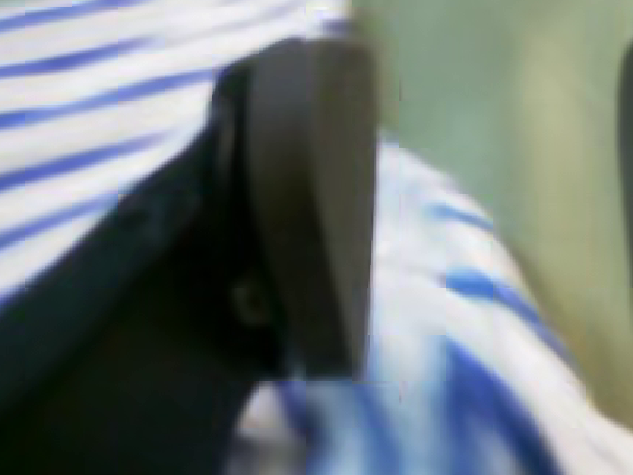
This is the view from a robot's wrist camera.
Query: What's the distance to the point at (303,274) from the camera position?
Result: Approximately 9.3 cm.
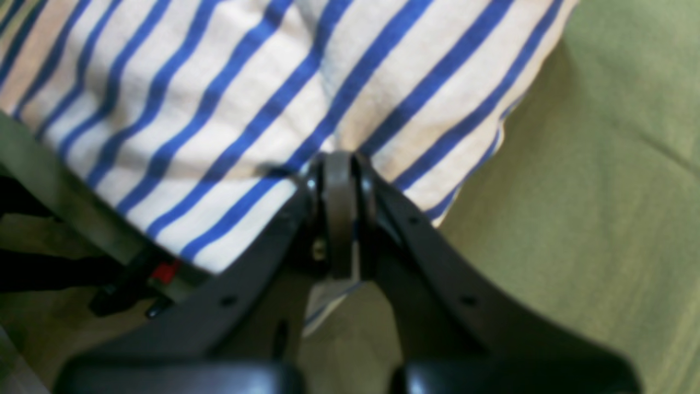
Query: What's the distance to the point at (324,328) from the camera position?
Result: Approximately 14.4 cm.
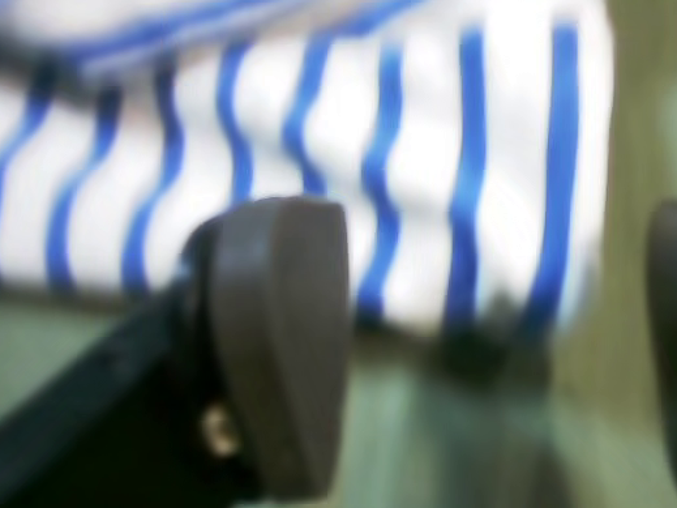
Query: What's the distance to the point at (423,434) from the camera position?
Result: Approximately 14.7 cm.
